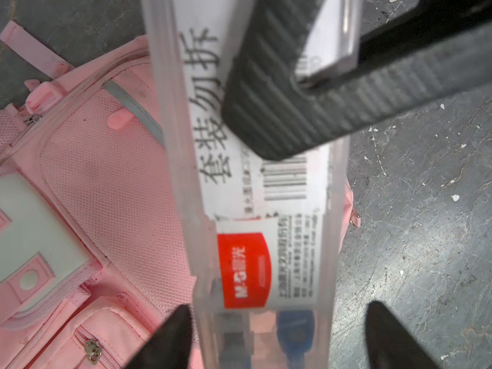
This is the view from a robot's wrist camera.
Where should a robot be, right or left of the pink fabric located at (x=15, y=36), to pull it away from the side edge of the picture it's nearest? Right
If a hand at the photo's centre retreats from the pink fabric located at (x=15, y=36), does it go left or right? Right
